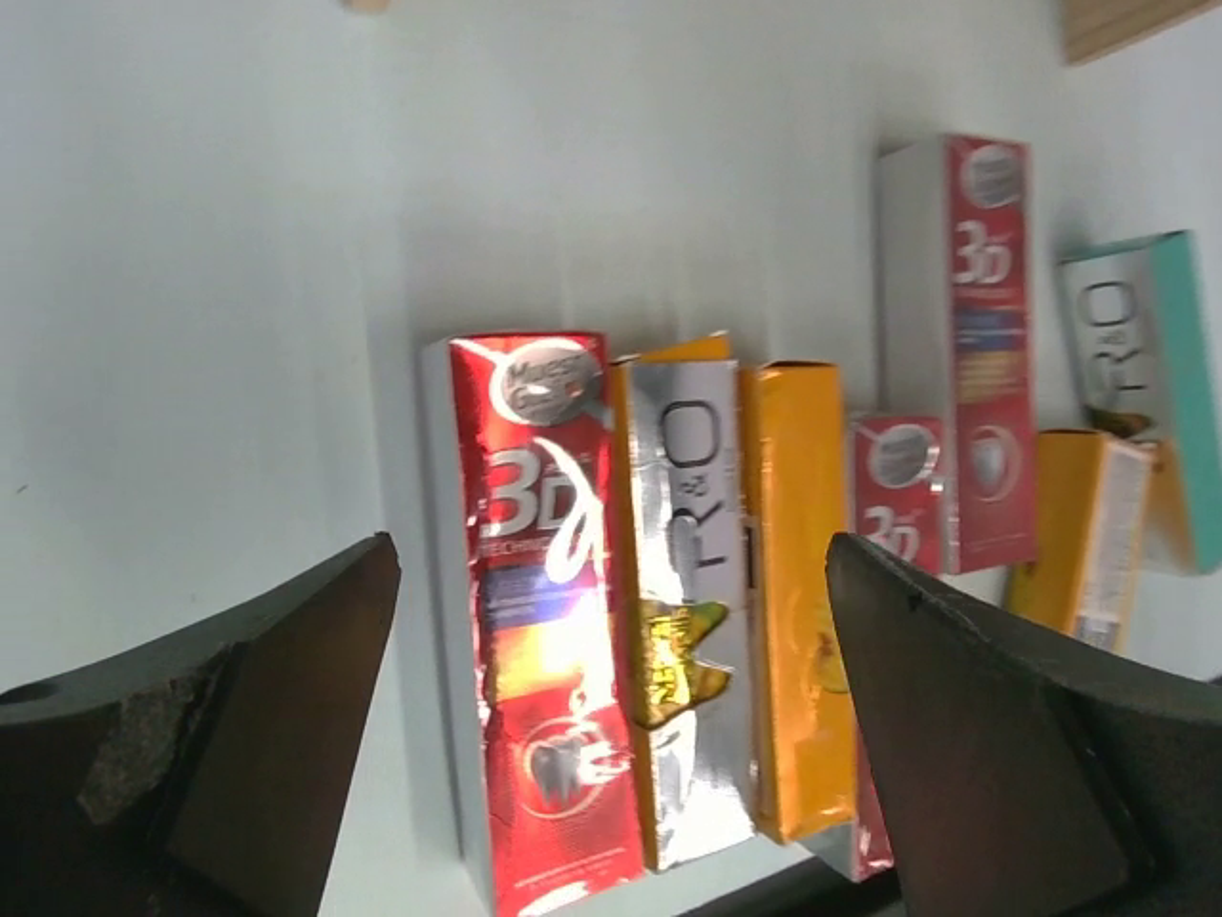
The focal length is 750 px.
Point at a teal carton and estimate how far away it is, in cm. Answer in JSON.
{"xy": [1131, 295], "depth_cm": 38.9}
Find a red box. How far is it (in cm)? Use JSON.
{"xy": [524, 400], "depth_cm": 24.0}
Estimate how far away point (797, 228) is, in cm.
33.5
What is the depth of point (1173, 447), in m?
0.398
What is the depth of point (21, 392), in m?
0.213
